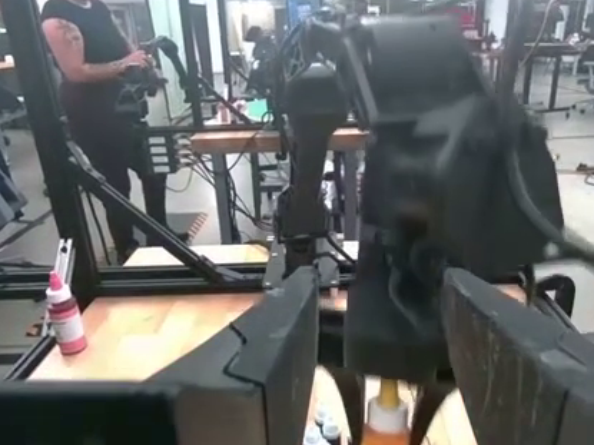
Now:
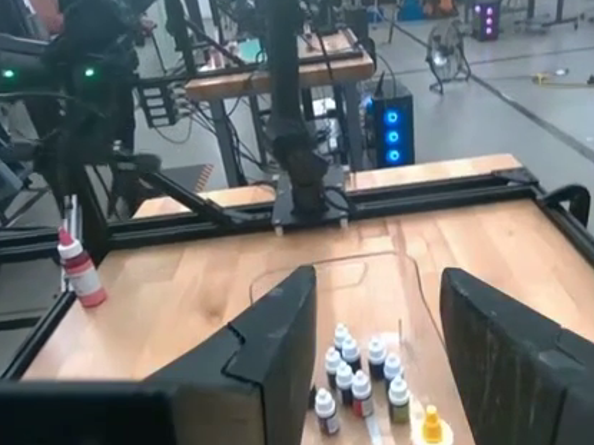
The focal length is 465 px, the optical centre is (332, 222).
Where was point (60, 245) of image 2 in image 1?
[49, 289]
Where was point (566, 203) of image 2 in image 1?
[551, 293]
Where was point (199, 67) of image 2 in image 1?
[206, 121]
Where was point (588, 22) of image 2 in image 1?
[579, 112]
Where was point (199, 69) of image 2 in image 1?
[205, 122]
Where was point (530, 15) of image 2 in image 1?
[525, 101]
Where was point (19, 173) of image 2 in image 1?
[12, 205]
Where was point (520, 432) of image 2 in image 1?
on the gripper
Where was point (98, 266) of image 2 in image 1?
[82, 313]
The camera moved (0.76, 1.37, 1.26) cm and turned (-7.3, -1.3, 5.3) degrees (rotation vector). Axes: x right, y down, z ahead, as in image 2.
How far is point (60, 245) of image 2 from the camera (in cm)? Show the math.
Same point in image 1: (49, 289)
Lens distortion: small
Without the rotation = (49, 289) rotated by (7.3, 1.3, -5.3) degrees = (71, 253)
Shift in x = 71 − 60 = 11 px
Pixels from centre = 71 − 332 = -261 px
Depth = (focal length × move right − pixels from centre × move ahead) ÷ shift = (465 × 0.76 − (-261) × 1.26) ÷ 11 = (353.4 − (-328.86)) ÷ 11 = 682.26 ÷ 11 = 62.0 cm
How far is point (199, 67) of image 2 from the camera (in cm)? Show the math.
Same point in image 1: (206, 121)
Lens distortion: small
Without the rotation = (206, 121) rotated by (7.3, 1.3, -5.3) degrees = (201, 70)
Shift in y = 70 − 67 = 3 px, too small to triangulate
Estimated depth ≈ 212.3 cm
